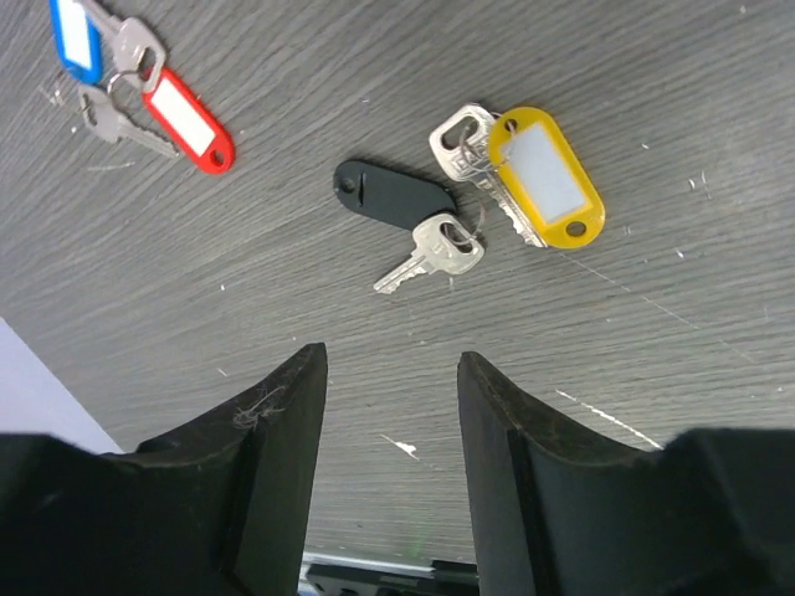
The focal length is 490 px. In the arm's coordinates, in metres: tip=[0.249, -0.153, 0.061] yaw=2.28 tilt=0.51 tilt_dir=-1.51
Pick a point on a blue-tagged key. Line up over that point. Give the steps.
Blue-tagged key: pixel (78, 44)
Spot straight below the gripper: (446, 277)
Offset right in the image ~ -0.162 m
Offset up in the image ~ 0.074 m
Image right, in the arm's axes = (cos(yaw), sin(yaw)) = (cos(2.28), sin(2.28)) = (-0.651, 0.759)
Image up, in the arm's axes = (-sin(yaw), cos(yaw)) = (-0.759, -0.651)
Move = offset right * image right + offset up * image up = -0.162 * (-0.651, 0.759) + 0.074 * (-0.759, -0.651) = (0.049, -0.171) m
Goal = tip + move = (0.249, -0.153) + (0.049, -0.171) = (0.298, -0.324) m
Distance to move = sqrt(0.049**2 + (-0.171)**2) = 0.178 m
Lined up before the move (within 0.02 m)? 0.178 >= 0.02, so no
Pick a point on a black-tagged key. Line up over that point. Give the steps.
Black-tagged key: pixel (399, 199)
Spot straight below the gripper: (446, 277)
Offset right in the image ~ -0.018 m
Offset up in the image ~ 0.030 m
Image right, in the arm's axes = (cos(yaw), sin(yaw)) = (cos(2.28), sin(2.28)) = (-0.651, 0.759)
Image up, in the arm's axes = (-sin(yaw), cos(yaw)) = (-0.759, -0.651)
Move = offset right * image right + offset up * image up = -0.018 * (-0.651, 0.759) + 0.030 * (-0.759, -0.651) = (-0.011, -0.033) m
Goal = tip + move = (0.249, -0.153) + (-0.011, -0.033) = (0.238, -0.186) m
Distance to move = sqrt((-0.011)**2 + (-0.033)**2) = 0.035 m
Lined up before the move (within 0.02 m)? 0.035 >= 0.02, so no
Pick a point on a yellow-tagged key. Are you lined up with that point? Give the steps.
Yellow-tagged key: pixel (537, 164)
Spot straight below the gripper: (446, 277)
Offset right in the image ~ 0.029 m
Offset up in the image ~ 0.050 m
Image right, in the arm's axes = (cos(yaw), sin(yaw)) = (cos(2.28), sin(2.28)) = (-0.651, 0.759)
Image up, in the arm's axes = (-sin(yaw), cos(yaw)) = (-0.759, -0.651)
Move = offset right * image right + offset up * image up = 0.029 * (-0.651, 0.759) + 0.050 * (-0.759, -0.651) = (-0.057, -0.011) m
Goal = tip + move = (0.249, -0.153) + (-0.057, -0.011) = (0.192, -0.164) m
Distance to move = sqrt((-0.057)**2 + (-0.011)**2) = 0.058 m
Lined up (within 0.02 m)? 0.058 >= 0.02, so no
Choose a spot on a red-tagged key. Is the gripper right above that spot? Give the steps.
Red-tagged key: pixel (172, 104)
Spot straight below the gripper: (446, 277)
Offset right in the image ~ -0.118 m
Offset up in the image ~ 0.054 m
Image right, in the arm's axes = (cos(yaw), sin(yaw)) = (cos(2.28), sin(2.28)) = (-0.651, 0.759)
Image up, in the arm's axes = (-sin(yaw), cos(yaw)) = (-0.759, -0.651)
Move = offset right * image right + offset up * image up = -0.118 * (-0.651, 0.759) + 0.054 * (-0.759, -0.651) = (0.036, -0.125) m
Goal = tip + move = (0.249, -0.153) + (0.036, -0.125) = (0.285, -0.278) m
Distance to move = sqrt(0.036**2 + (-0.125)**2) = 0.130 m
Lined up (within 0.02 m)? 0.130 >= 0.02, so no
